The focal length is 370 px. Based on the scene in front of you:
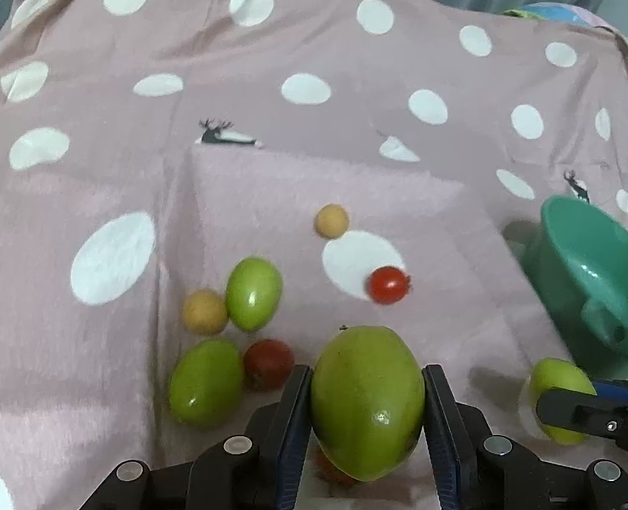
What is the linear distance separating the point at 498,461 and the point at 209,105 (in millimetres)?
447

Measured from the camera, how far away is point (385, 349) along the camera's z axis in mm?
102

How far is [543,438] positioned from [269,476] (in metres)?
0.209

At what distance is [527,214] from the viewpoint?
0.424 metres

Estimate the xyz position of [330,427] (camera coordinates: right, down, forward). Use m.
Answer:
(0.004, 0.047, 0.093)

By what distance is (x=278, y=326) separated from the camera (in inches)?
9.15

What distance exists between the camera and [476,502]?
0.190 feet

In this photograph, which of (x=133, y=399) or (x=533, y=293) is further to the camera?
(x=533, y=293)

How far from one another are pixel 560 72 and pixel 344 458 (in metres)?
0.770

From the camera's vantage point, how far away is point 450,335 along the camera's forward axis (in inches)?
9.86

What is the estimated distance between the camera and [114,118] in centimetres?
35.0

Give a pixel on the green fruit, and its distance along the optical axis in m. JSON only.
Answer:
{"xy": [366, 403], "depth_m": 0.090}

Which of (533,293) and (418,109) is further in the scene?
(418,109)

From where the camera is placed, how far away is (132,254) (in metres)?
0.209

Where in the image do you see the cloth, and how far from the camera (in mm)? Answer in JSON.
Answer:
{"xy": [70, 361], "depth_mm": 167}

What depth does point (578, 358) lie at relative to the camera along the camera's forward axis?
8.96 inches

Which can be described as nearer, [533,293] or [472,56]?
[533,293]

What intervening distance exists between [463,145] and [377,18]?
256 millimetres

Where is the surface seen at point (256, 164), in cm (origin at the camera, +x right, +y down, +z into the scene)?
(-4.9, -7.6, 30.6)
